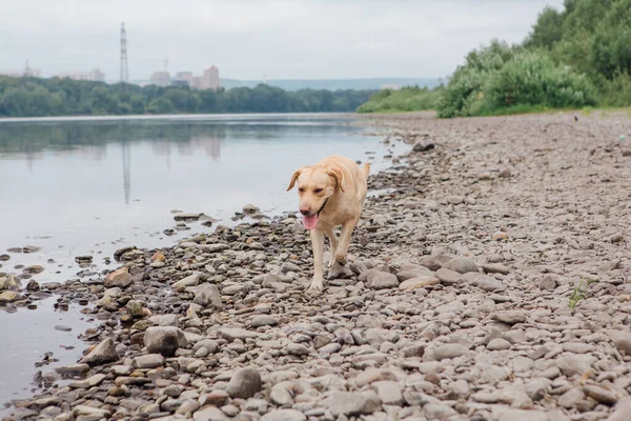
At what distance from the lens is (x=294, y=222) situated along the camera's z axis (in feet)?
33.3

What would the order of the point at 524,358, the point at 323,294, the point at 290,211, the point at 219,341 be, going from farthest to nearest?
1. the point at 290,211
2. the point at 323,294
3. the point at 219,341
4. the point at 524,358

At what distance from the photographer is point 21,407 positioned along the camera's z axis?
4.06 metres

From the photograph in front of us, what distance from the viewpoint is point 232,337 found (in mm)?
4918

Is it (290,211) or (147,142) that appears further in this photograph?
(147,142)

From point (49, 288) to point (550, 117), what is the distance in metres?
28.5

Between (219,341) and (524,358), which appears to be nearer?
(524,358)

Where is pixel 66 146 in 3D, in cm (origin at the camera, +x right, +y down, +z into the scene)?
(-1299, -332, 3206)

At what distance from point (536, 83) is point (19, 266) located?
115 feet

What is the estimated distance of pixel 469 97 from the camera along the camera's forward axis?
146 feet

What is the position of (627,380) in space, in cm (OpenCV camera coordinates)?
(175, 95, 345)

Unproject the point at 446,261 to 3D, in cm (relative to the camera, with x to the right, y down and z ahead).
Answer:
(136, 53, 636)

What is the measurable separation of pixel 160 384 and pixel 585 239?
5.07 metres

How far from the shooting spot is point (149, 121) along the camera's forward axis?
251ft

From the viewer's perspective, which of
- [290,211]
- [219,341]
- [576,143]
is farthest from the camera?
[576,143]

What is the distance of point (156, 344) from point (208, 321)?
32.2 inches

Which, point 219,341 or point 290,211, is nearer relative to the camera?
point 219,341

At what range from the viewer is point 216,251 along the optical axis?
842 cm

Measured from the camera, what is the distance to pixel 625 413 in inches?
120

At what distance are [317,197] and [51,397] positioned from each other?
286 centimetres

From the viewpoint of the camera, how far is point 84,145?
1291 inches

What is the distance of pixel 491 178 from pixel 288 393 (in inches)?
409

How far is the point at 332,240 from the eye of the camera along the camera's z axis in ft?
22.7
